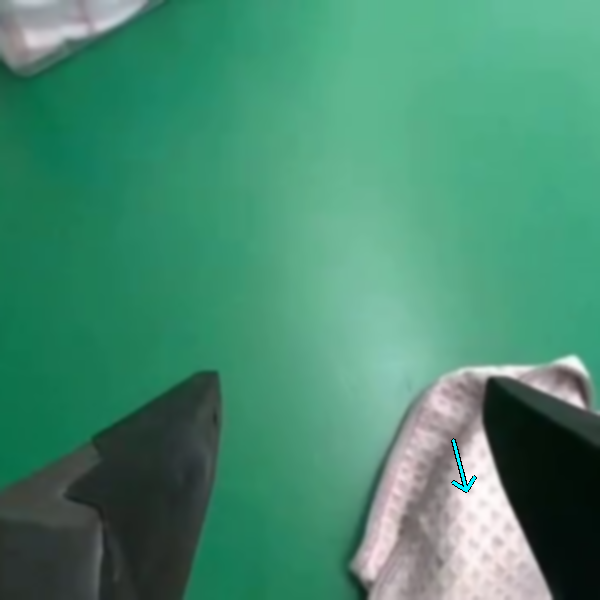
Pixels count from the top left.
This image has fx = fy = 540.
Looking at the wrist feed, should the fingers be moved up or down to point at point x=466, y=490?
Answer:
down
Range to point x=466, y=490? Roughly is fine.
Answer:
24 cm
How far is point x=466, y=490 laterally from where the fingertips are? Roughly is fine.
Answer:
6 cm to the right
